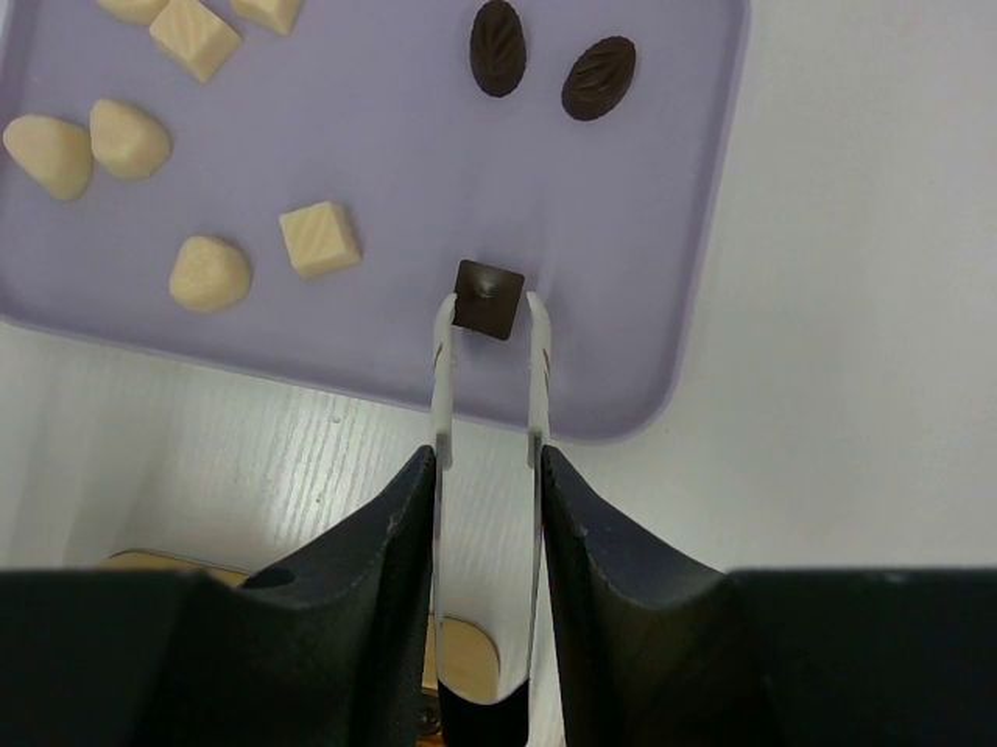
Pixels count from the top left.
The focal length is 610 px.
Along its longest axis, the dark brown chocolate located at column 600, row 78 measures 4 cm.
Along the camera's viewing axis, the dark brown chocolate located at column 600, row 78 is 25 cm out.
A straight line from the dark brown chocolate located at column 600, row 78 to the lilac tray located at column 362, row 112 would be 10 cm long.
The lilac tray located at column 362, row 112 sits 27 cm from the camera.
